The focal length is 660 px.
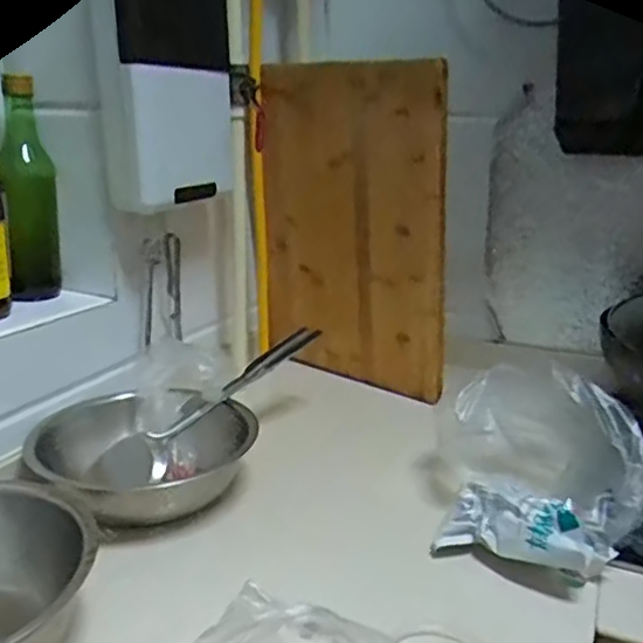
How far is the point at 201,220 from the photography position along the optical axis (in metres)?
0.98

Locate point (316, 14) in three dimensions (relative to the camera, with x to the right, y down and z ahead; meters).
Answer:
(-0.009, -0.504, 1.082)

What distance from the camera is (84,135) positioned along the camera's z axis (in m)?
0.75

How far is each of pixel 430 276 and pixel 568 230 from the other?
251 millimetres

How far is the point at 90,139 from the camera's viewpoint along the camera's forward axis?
75.3 cm

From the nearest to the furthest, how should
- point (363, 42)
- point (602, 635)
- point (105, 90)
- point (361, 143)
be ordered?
1. point (602, 635)
2. point (105, 90)
3. point (361, 143)
4. point (363, 42)

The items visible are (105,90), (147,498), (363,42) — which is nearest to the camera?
(147,498)

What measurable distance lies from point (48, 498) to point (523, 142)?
86.8cm

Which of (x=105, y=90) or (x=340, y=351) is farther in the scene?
(x=340, y=351)

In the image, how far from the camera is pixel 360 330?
101.8cm

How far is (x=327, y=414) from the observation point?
96.4cm

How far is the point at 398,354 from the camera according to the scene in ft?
3.21

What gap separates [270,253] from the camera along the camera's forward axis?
108.9 cm

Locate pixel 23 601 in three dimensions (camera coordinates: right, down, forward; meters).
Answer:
(-0.236, 0.222, 0.522)

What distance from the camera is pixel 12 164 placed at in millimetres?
758

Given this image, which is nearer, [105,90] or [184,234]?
[105,90]

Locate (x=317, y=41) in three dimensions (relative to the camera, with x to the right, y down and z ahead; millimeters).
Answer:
(-7, -472, 1110)

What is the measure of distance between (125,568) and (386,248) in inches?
21.33

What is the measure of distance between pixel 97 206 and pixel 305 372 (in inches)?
17.47

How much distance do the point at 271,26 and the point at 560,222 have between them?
610mm

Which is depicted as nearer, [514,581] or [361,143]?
[514,581]

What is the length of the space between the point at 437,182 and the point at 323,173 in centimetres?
21.1

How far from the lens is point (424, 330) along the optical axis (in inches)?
36.59
